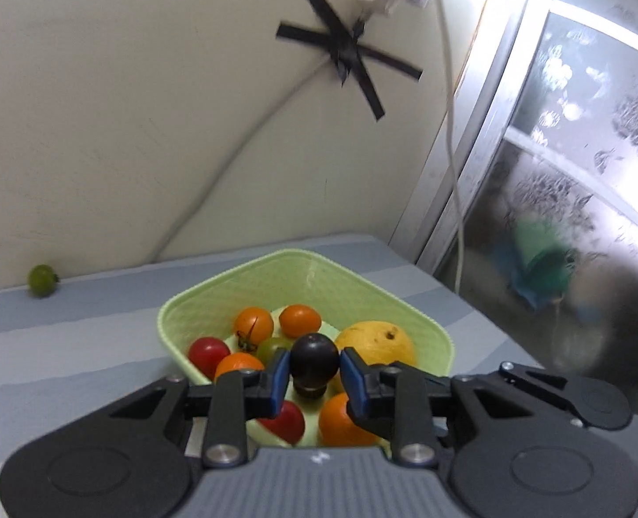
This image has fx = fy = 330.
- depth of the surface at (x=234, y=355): 18.6 cm
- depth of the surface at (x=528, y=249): 46.5 cm
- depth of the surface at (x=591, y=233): 37.4 cm
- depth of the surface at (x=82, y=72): 17.5 cm
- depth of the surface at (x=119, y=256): 29.0 cm
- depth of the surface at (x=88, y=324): 21.4 cm
